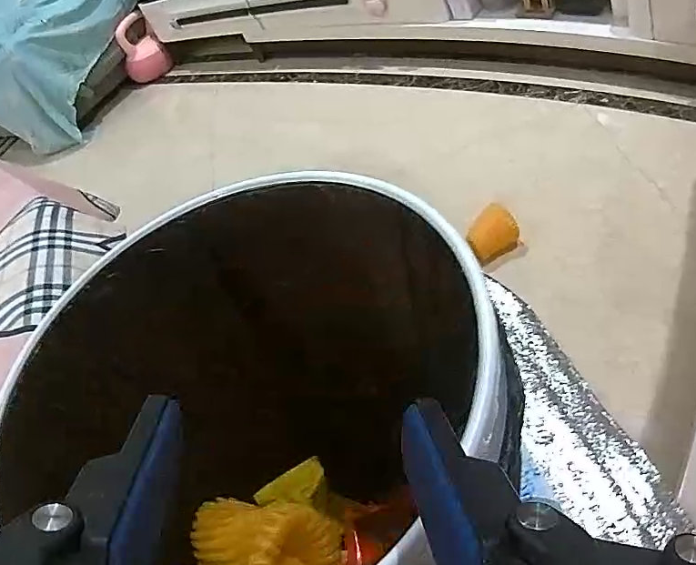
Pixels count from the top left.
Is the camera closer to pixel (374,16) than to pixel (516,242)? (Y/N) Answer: N
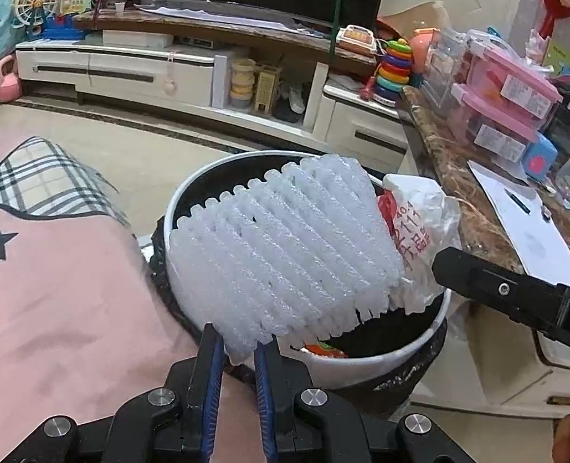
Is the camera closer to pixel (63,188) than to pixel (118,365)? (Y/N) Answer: N
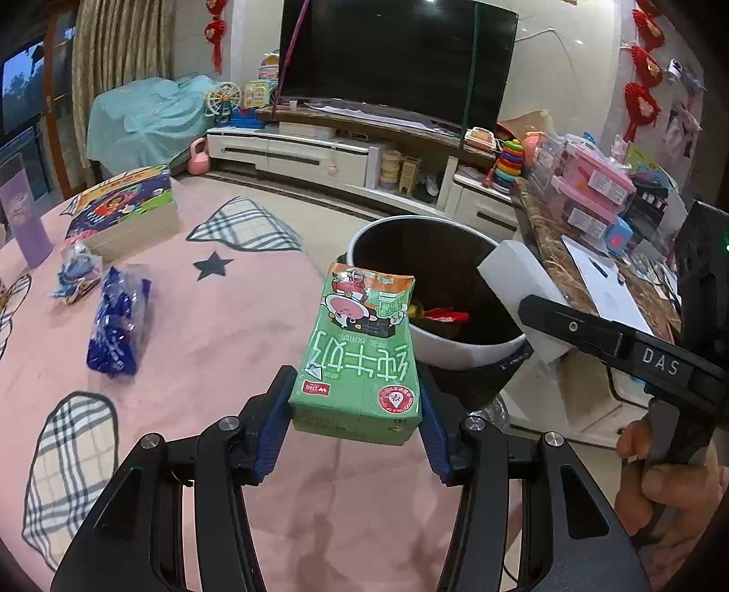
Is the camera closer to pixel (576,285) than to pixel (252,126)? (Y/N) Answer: Y
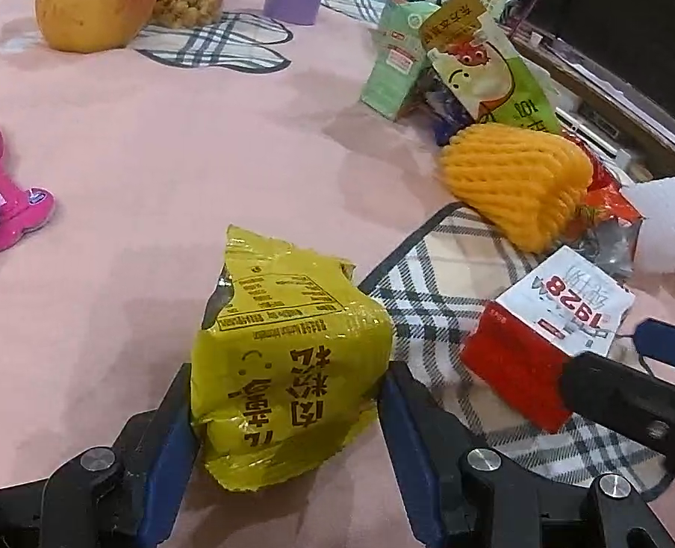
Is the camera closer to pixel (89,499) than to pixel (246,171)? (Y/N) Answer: Y
